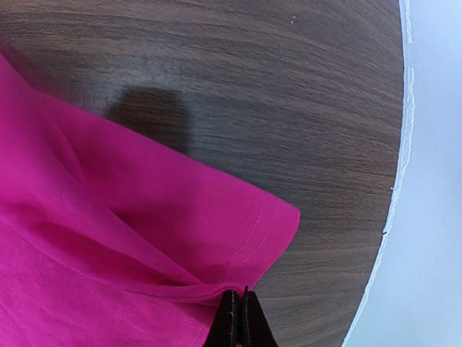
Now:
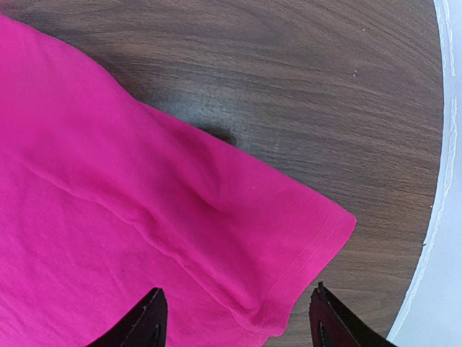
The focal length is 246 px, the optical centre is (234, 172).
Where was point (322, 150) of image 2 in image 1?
[245, 120]
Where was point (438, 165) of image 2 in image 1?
[399, 139]
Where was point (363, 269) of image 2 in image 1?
[312, 271]
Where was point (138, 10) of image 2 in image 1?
out of view
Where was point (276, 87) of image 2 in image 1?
[177, 34]
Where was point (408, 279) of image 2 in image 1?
[367, 273]
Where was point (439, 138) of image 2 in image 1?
[399, 107]
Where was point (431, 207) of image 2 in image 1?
[391, 188]
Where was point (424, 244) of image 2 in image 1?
[384, 232]
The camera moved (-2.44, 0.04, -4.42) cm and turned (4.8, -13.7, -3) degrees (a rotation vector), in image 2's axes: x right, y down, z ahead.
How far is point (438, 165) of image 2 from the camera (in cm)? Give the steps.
Same point in image 1: (399, 139)
Lens distortion: too large to triangulate
Depth by eye ≈ 17.0 cm
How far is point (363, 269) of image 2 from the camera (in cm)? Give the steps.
Same point in image 1: (312, 271)
Lens distortion: too large to triangulate
Depth by eye ≈ 16.5 cm
